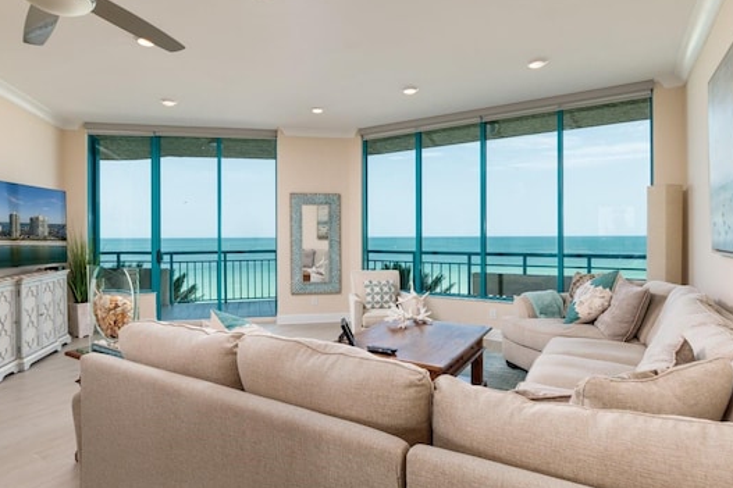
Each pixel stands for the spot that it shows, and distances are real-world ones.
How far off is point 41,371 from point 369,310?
339cm

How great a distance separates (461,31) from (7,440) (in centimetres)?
414

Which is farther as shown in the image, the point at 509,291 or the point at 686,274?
the point at 509,291

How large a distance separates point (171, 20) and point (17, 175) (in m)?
2.87

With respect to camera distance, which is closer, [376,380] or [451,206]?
[376,380]

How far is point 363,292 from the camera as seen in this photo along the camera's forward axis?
16.7ft

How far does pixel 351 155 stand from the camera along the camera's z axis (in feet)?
19.6

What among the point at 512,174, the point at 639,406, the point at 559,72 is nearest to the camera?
the point at 639,406

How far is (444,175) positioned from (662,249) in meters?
2.55

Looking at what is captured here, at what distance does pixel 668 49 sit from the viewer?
3.45m

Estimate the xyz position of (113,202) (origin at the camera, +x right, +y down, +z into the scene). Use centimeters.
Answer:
(-350, -58, 537)

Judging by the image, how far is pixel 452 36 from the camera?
121 inches

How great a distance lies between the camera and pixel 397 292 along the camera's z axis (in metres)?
5.15

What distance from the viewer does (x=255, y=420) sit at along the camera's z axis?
1.24 meters

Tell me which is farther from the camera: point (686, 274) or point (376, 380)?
point (686, 274)

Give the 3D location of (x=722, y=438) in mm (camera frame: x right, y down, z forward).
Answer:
(691, 379, 849)

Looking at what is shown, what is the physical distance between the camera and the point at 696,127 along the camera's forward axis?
357 cm

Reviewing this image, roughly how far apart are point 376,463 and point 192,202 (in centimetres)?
535

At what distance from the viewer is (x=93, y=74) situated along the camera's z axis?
3550 millimetres

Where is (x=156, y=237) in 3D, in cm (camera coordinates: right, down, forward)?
(-292, -10, 545)

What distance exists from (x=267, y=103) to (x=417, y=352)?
326 cm

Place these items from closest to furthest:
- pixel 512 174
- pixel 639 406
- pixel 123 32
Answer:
1. pixel 639 406
2. pixel 123 32
3. pixel 512 174

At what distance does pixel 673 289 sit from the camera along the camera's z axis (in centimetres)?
316
